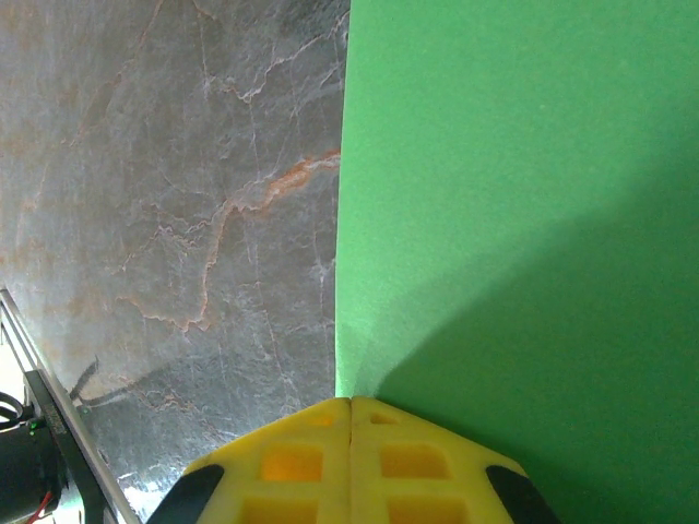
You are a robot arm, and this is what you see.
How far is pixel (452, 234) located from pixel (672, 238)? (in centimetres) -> 3.3 centimetres
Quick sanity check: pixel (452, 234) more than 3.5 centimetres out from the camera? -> yes
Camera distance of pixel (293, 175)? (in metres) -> 0.109 metres
